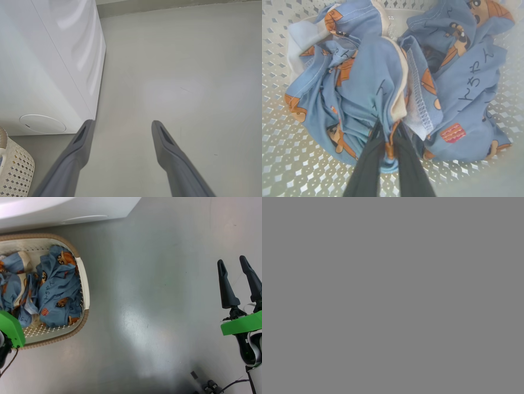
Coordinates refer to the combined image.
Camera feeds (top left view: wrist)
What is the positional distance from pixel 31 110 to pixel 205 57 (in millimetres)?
603

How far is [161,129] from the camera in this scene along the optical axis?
99mm

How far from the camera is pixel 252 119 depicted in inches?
16.08

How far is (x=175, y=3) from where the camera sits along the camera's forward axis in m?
0.874

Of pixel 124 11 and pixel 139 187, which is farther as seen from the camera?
pixel 124 11

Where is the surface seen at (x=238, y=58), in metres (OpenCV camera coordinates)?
(0.390, -0.142, 0.565)

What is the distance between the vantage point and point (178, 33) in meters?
0.714

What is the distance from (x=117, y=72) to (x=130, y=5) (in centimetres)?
53.0

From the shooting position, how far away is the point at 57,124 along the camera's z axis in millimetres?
347

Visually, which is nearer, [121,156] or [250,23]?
[121,156]

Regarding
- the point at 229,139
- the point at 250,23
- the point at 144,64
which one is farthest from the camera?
the point at 250,23

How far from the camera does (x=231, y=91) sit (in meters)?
0.473

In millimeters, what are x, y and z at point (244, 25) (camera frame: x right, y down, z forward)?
(510, -327, 706)

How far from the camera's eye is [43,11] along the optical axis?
8.43 inches

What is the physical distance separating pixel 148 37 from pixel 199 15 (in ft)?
1.021

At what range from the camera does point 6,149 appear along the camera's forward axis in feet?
0.847

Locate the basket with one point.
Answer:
[18,169]

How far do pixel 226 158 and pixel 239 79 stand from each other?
28.3cm
